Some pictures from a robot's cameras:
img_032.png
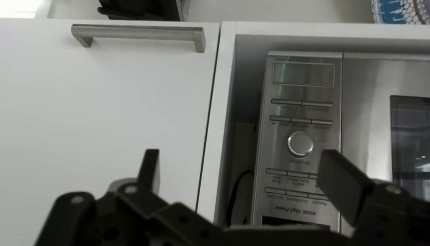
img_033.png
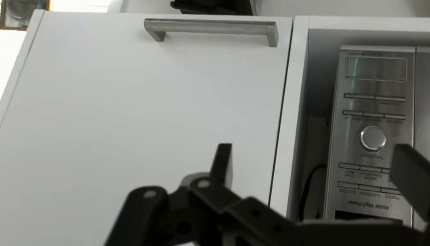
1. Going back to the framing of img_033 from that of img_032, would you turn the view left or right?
left
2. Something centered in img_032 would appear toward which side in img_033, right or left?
right
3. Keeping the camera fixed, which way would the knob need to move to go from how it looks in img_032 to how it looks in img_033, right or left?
right
